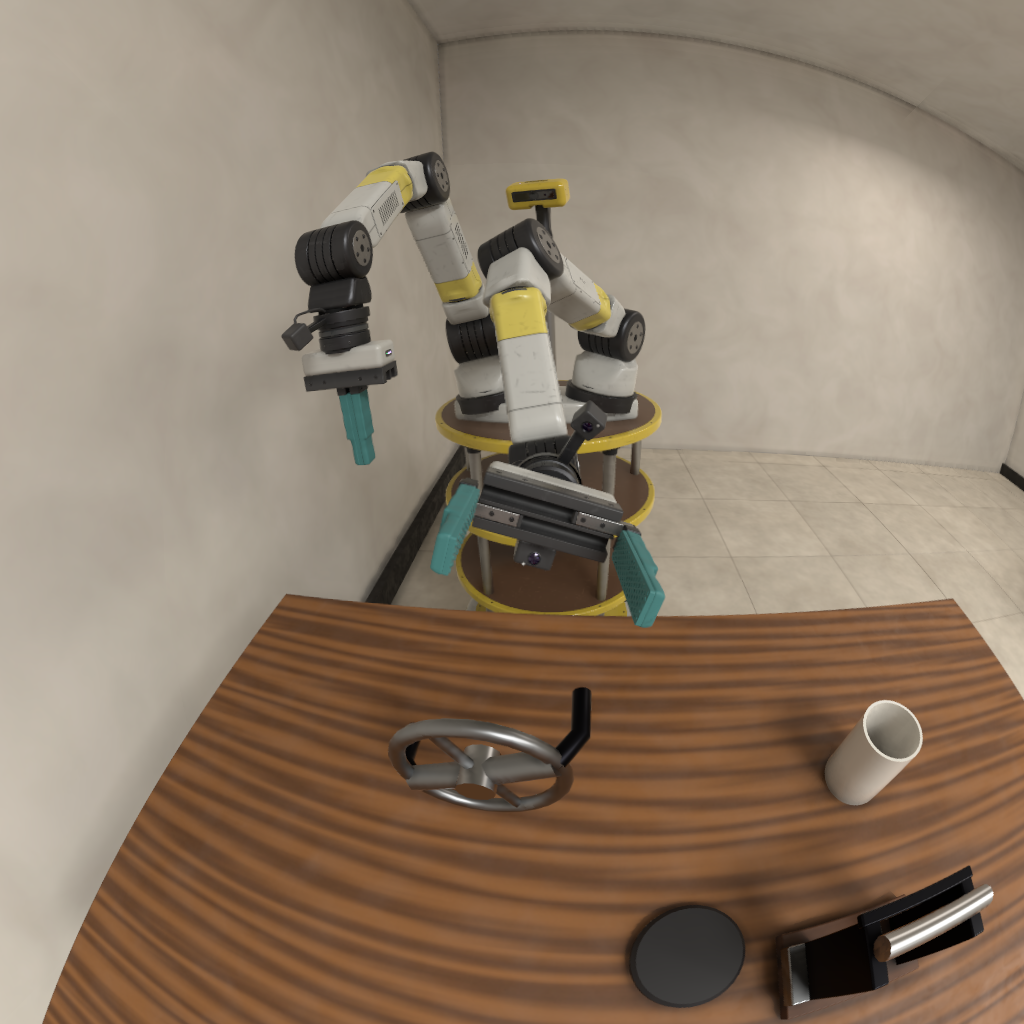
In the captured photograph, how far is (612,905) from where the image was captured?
0.921 feet

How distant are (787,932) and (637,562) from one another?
1.288 ft

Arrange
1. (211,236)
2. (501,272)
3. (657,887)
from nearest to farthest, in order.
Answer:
(657,887)
(501,272)
(211,236)

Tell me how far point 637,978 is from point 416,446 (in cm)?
227.7

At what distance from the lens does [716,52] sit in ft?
5.28

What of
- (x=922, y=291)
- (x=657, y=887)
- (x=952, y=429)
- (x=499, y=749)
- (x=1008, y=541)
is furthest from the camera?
(x=952, y=429)

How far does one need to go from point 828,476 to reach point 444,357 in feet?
9.32

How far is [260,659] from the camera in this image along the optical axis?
566 mm

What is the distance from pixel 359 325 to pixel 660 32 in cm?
342.3

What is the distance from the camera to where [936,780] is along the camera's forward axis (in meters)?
0.28

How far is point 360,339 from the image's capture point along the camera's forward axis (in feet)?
1.55

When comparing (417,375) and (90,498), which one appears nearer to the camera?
(90,498)

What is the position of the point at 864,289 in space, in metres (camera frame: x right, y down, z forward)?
(2.629, -1.659, 2.275)

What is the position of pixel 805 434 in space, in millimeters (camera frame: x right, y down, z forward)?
(2306, -609, 2926)

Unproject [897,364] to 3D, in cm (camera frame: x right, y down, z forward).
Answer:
(310.0, -118.6, 247.7)

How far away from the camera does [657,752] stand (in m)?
0.42

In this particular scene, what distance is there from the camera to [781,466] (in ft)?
9.30

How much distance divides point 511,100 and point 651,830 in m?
3.49

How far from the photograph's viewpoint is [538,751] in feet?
0.89

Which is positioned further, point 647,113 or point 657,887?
point 647,113

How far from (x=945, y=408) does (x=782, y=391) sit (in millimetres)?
1856

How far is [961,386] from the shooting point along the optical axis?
2381 millimetres

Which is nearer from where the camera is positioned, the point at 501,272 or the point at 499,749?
the point at 499,749
